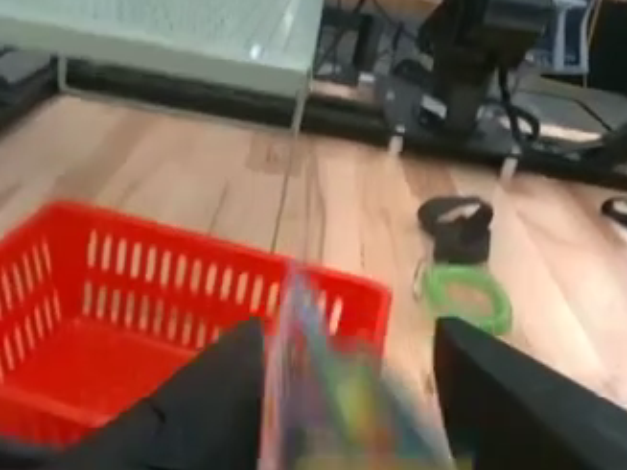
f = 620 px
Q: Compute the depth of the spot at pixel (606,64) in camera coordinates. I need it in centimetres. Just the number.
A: 477.5
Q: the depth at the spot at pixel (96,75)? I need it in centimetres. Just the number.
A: 55.8
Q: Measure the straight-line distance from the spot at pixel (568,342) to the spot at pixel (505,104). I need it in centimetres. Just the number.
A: 32.9
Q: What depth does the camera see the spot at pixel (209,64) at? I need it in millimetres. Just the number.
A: 238
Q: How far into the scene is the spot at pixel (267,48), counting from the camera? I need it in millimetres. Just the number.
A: 253
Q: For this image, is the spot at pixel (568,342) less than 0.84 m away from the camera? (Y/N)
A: Y.
